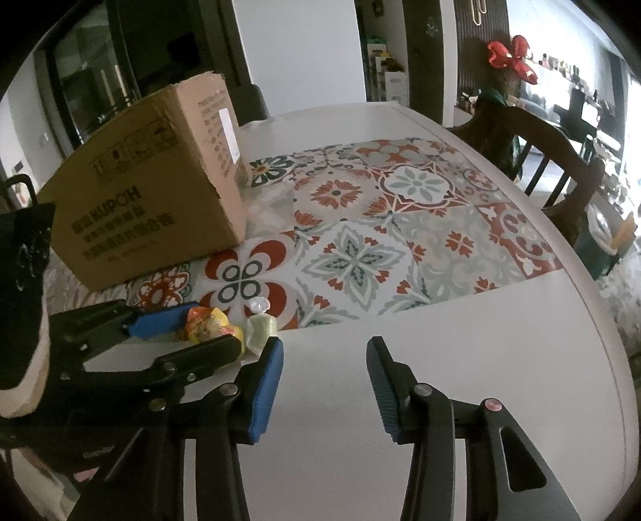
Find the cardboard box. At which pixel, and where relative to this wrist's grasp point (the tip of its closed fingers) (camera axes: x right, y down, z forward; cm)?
(152, 192), offset (-13.0, -9.9, 1.5)

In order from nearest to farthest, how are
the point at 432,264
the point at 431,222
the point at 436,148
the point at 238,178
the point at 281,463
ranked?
the point at 281,463, the point at 432,264, the point at 431,222, the point at 238,178, the point at 436,148

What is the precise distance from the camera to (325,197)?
24.4 centimetres

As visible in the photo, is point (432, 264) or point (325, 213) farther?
point (325, 213)

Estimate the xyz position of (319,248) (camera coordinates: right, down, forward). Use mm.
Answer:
(-4, -22, 199)

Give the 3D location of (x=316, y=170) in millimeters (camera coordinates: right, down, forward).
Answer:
(-10, -129, 285)

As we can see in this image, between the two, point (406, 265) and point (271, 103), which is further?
point (271, 103)

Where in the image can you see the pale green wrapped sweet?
[260,330]

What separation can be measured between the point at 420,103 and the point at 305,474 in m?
3.418

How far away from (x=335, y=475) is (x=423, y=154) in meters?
0.353

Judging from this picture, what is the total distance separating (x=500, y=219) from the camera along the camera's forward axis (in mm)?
195

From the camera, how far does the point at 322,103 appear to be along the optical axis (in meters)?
1.109

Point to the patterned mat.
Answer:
[400, 240]

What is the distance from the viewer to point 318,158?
310 millimetres

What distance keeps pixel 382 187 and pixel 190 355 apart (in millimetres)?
230

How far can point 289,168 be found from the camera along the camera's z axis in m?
0.302

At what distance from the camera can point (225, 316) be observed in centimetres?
15.4

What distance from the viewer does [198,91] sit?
12.7 centimetres

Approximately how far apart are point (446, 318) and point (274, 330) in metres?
0.111

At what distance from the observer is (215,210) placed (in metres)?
0.172
